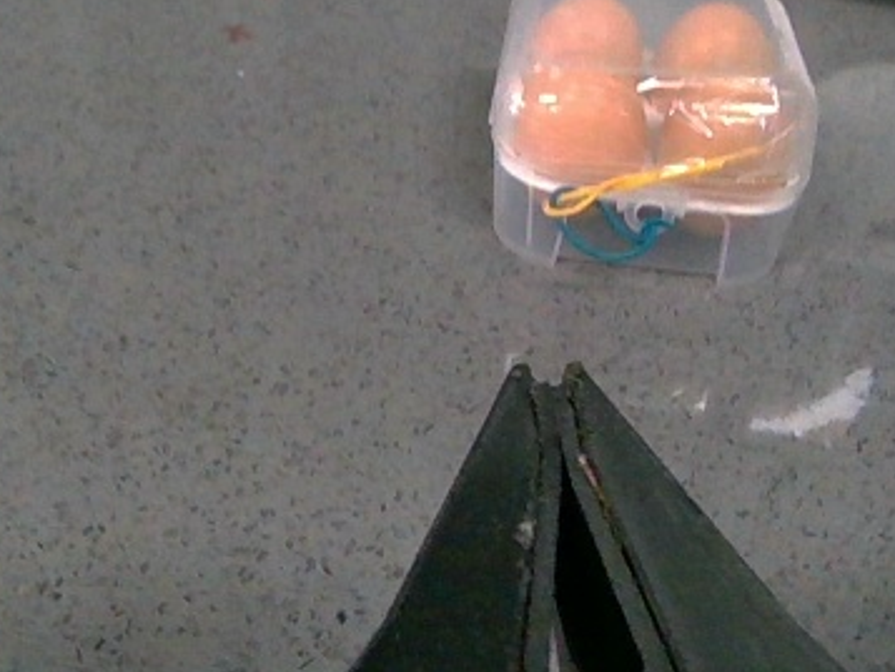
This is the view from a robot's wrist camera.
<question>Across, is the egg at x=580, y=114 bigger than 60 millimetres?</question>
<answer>No.</answer>
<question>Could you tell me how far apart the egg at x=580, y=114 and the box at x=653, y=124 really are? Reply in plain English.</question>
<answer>distance from the egg at x=580, y=114 to the box at x=653, y=124 is roughly 2.3 centimetres</answer>
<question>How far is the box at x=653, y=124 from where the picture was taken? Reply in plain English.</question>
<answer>The box at x=653, y=124 lies at roughly 30.6 centimetres from the camera.</answer>
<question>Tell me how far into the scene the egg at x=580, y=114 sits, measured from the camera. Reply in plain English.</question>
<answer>The egg at x=580, y=114 lies at roughly 30.3 centimetres from the camera.</answer>
